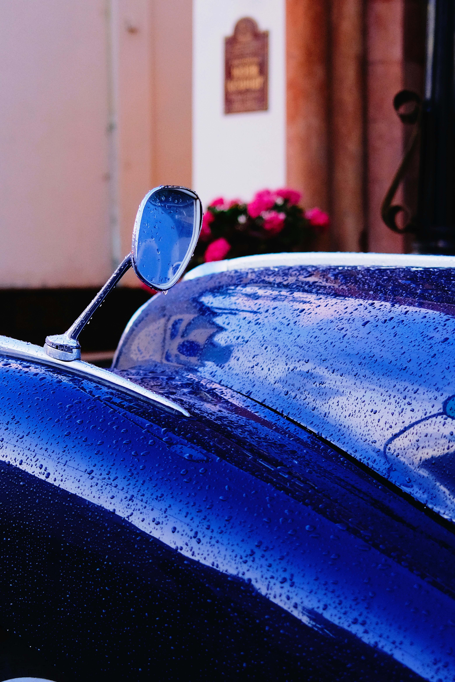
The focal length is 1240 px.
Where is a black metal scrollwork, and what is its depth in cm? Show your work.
Pixel: (405, 161)
Endpoints: (394, 230), (410, 90)
Size in pixels = √((410 - 394)² + (230 - 90)²) = 141 px
True size ≈ 53.7 cm
Distance = focal length × true size / size in pixels = 1240 × 53.7 / 141 = 472.3 cm
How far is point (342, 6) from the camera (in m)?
4.99
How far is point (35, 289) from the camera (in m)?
5.18
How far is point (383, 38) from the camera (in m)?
5.04
